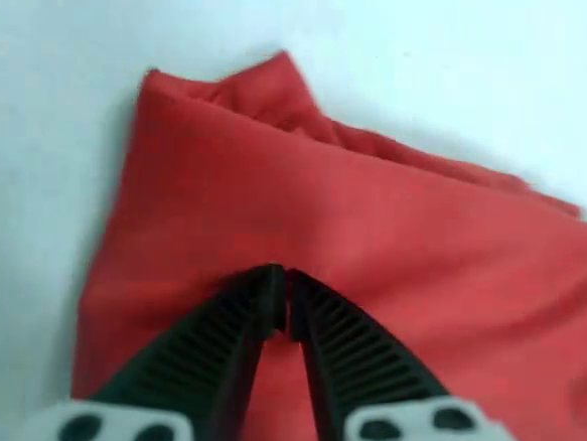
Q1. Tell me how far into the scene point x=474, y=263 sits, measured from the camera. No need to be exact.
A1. 0.15m.

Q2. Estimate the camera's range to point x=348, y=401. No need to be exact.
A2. 0.08m.

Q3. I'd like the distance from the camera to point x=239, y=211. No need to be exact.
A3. 0.14m.

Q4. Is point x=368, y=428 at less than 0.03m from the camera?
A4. No.

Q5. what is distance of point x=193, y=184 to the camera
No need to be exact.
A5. 0.13m.

